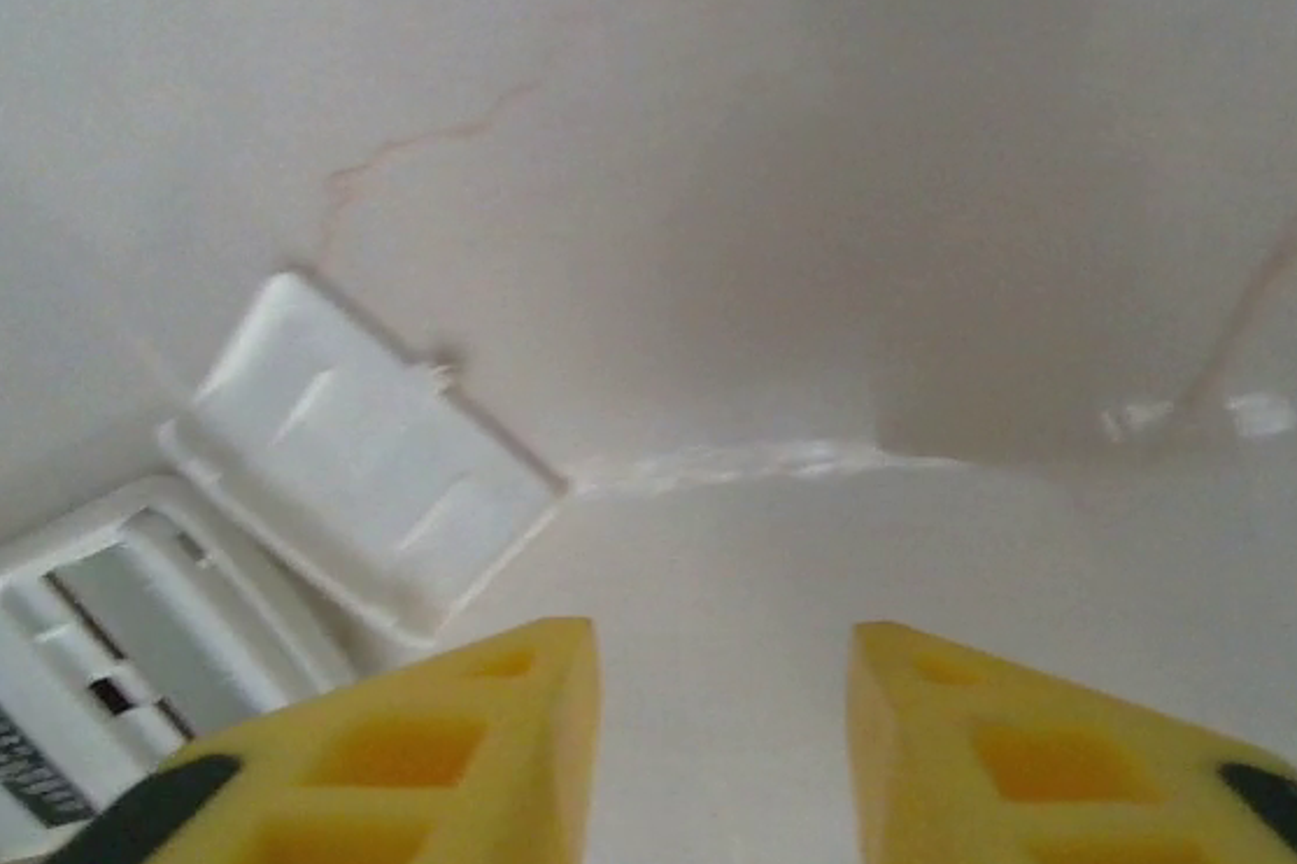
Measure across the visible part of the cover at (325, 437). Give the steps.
Actual span ≈ 4.9 cm
Opposite edges: (219, 354), (494, 569)
Apparent span = √((494 - 219)² + (569 - 354)²) = 349 px
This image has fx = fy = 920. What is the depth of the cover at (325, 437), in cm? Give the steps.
Depth = focal length · actual span / apparent span = 920 · 4.9 / 349 = 12.9 cm
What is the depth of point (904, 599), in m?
0.117
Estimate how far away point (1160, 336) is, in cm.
9.7
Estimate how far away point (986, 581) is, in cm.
11.4
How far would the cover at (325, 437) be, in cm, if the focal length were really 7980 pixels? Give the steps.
Depth = focal length · actual span / apparent span = 7980 · 4.9 / 349 = 112.0 cm
